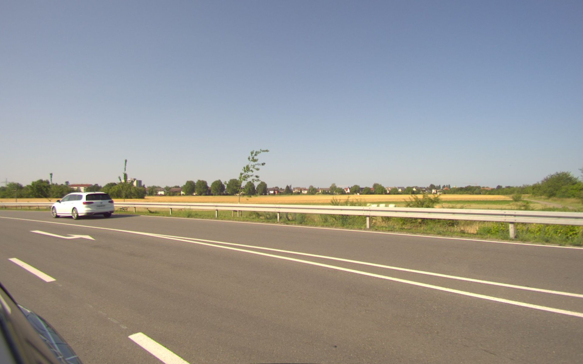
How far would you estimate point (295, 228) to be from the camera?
10911 millimetres

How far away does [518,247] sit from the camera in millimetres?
6962

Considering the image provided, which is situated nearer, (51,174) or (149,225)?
(149,225)

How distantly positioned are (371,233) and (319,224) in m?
2.84

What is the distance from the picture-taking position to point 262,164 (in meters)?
20.8

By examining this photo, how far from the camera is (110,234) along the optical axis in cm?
1055

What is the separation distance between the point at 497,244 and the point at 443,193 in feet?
59.6

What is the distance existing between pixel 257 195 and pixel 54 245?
1247cm

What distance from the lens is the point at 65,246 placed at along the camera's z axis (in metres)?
8.42

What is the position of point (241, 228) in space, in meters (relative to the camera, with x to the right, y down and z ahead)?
(-1.70, 1.74, 11.38)

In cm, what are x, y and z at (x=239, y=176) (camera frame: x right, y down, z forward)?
(-326, -32, 2088)

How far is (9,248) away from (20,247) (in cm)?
26

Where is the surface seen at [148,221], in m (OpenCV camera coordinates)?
(-6.95, 1.97, 15.23)

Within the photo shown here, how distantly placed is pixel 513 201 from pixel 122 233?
77.4 metres

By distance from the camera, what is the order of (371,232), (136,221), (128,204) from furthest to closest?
(128,204) > (136,221) > (371,232)

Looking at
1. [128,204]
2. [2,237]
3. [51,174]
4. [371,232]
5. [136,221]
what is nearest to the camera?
[371,232]

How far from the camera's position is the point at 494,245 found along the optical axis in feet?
23.8

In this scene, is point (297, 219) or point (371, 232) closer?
point (371, 232)

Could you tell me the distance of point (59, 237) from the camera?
10150 millimetres

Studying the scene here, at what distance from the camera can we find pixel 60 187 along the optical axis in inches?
1447

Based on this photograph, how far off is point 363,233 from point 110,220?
43.5 ft

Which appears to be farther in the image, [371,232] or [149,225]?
[149,225]

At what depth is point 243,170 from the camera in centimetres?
2034
